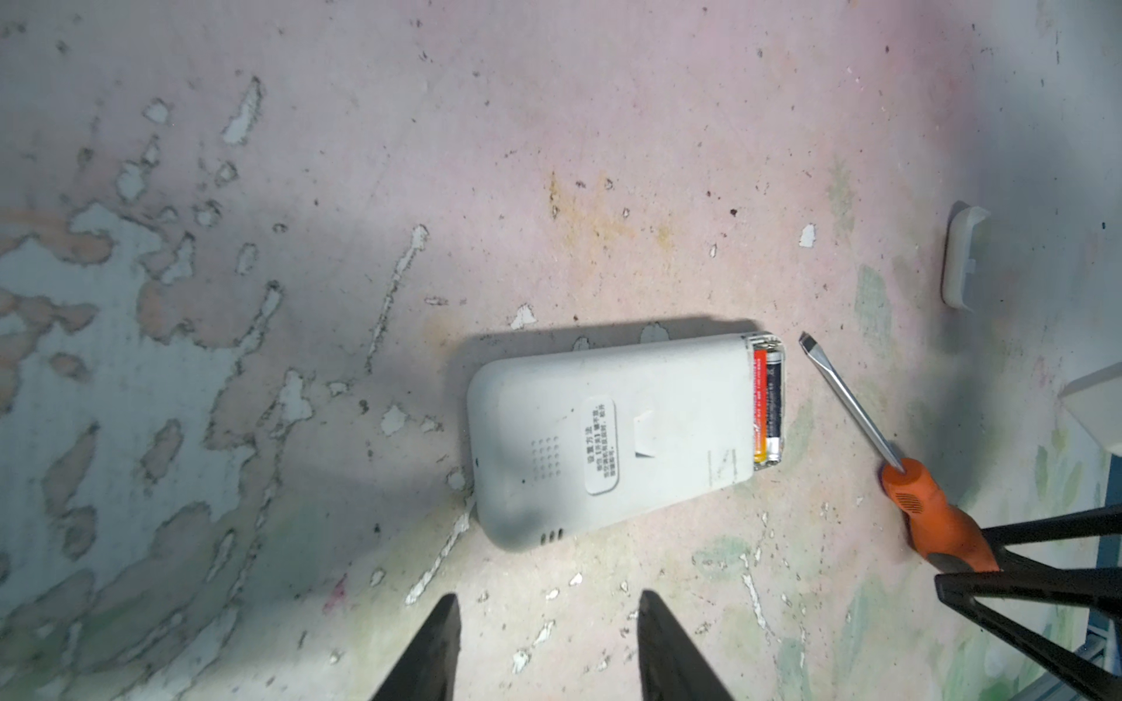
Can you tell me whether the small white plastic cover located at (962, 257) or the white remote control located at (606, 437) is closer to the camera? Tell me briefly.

The white remote control is nearer the lens.

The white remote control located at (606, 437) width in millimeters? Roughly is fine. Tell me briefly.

About 53 mm.

